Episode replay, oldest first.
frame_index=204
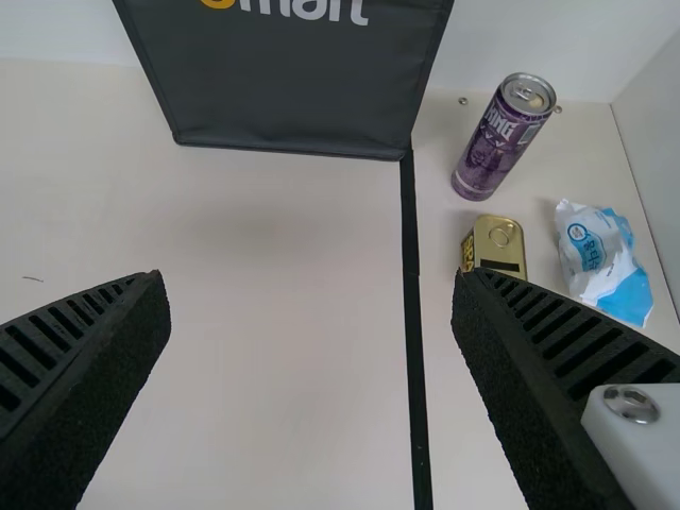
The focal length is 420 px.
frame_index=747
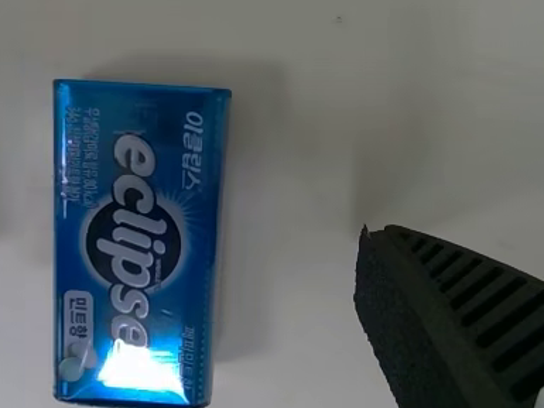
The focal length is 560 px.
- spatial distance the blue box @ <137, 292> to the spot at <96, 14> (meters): 0.07
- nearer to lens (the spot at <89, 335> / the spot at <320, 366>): spot at <89, 335>
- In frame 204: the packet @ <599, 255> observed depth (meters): 0.45
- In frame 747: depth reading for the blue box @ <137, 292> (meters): 0.12
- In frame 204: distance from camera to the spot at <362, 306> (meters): 0.45
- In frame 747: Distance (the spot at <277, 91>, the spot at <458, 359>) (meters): 0.08
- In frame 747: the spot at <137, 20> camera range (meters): 0.13
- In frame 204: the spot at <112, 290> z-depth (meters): 0.10
